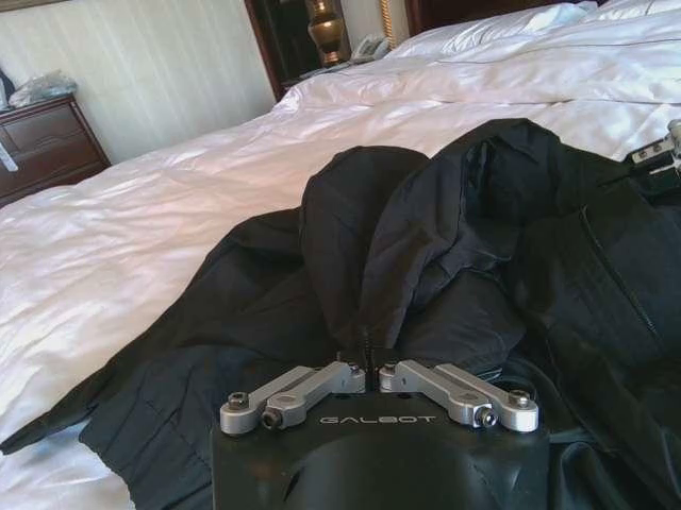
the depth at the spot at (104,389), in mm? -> About 382 mm
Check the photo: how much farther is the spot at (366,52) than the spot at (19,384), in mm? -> About 1874 mm
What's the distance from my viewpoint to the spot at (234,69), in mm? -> About 3554 mm
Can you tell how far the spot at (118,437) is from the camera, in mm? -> About 292 mm
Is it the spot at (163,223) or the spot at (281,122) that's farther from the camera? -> The spot at (281,122)
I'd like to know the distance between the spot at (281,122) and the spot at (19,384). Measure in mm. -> About 1179 mm
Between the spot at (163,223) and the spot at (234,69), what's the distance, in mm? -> About 3206 mm
